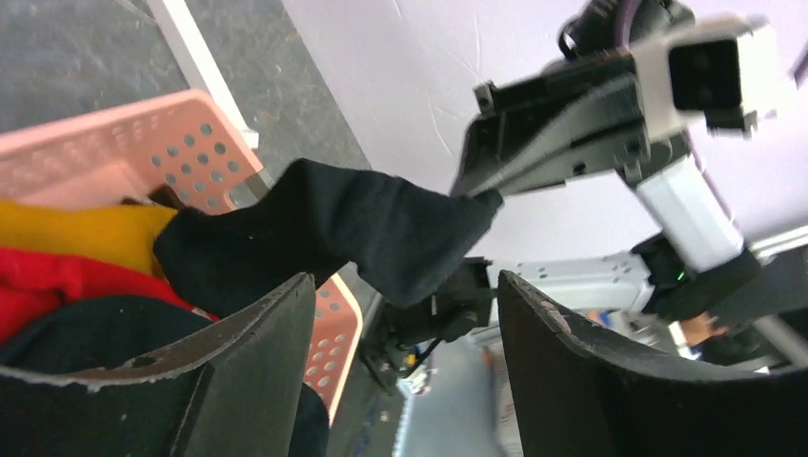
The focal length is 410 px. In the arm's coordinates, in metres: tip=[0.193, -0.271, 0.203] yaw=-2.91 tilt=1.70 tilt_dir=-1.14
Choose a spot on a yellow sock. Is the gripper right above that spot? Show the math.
Yellow sock: pixel (108, 233)
Where the gripper would land: (93, 429)
Error right in the picture ~ -0.065 m, ignoring height (the point only appears right of the landing spot because of the viewpoint)
Error up in the picture ~ 0.055 m
Picture right, in the arm's axes = (cos(yaw), sin(yaw)) = (cos(-2.91), sin(-2.91)) = (-0.973, -0.230)
Picture up, in the arm's axes = (-sin(yaw), cos(yaw)) = (0.230, -0.973)
Move = error right * picture right + error up * picture up = -0.065 * (-0.973, -0.230) + 0.055 * (0.230, -0.973) = (0.076, -0.039) m
Target = tip + move = (0.193, -0.271) + (0.076, -0.039) = (0.269, -0.310) m
Distance to move = sqrt(0.076**2 + (-0.039)**2) = 0.085 m
Lined up (within 0.02 m)? 0.085 >= 0.02, so no
